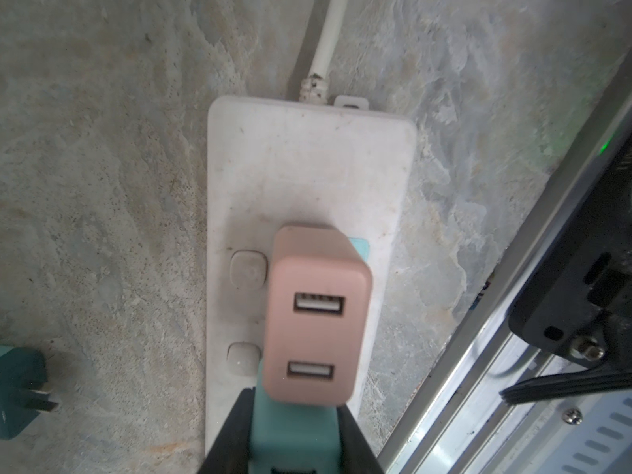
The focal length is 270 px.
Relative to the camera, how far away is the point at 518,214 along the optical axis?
0.486 feet

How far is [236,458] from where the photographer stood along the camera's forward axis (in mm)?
58

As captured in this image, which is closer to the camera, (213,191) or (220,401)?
(213,191)

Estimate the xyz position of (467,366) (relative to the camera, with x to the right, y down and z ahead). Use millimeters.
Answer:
(89, 73, 167)

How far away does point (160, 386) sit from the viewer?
15.1cm

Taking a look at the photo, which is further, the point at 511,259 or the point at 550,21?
the point at 511,259

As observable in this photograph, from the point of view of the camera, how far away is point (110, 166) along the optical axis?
0.12 metres

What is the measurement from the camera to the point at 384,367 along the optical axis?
0.16 metres

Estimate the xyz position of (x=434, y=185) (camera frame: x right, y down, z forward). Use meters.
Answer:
(0.057, -0.023, 0.140)

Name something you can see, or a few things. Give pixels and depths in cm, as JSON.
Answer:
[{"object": "white power strip", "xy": [309, 164], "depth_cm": 10.1}, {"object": "pink adapter", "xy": [315, 320], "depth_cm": 6.5}, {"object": "teal plug", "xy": [291, 435], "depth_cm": 6.6}]

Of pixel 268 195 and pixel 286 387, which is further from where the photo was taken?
pixel 268 195

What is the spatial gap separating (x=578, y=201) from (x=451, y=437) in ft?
0.49

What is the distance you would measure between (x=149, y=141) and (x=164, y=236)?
44mm

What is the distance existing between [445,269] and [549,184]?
6.1cm

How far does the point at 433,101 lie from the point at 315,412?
13.0cm

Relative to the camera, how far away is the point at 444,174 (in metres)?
0.14

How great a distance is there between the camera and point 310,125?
98 millimetres

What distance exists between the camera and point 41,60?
108 mm
